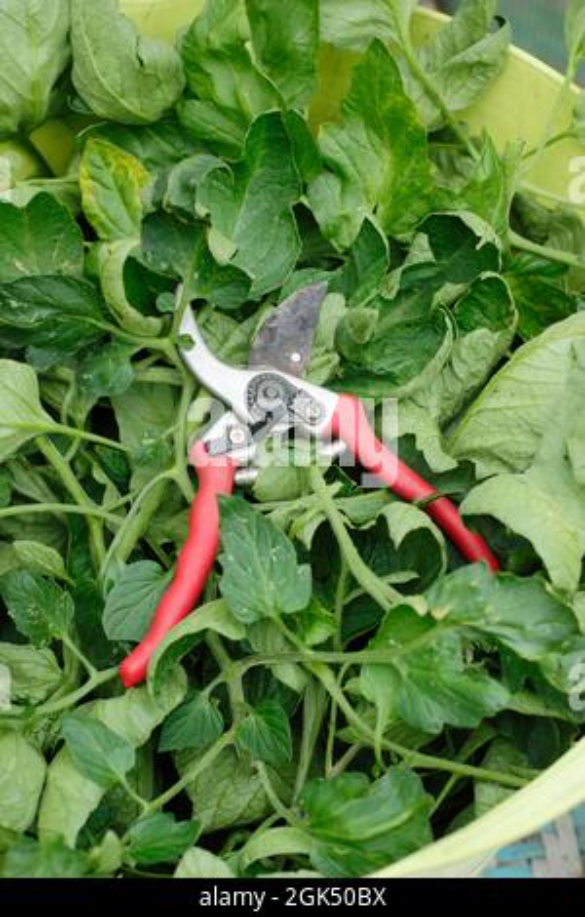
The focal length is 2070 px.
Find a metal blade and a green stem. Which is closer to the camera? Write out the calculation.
Metal blade: at (289, 332), depth ≈ 98.4 cm
Green stem: at (408, 752), depth ≈ 88.2 cm
Compare the depths: 88.2 < 98.4
Answer: green stem
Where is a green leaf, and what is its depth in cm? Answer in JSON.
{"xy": [373, 157], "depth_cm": 102.7}
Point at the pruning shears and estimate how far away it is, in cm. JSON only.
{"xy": [262, 420], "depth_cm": 97.0}
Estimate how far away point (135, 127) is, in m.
1.080
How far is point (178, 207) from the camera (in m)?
0.991
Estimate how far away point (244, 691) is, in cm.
94.6
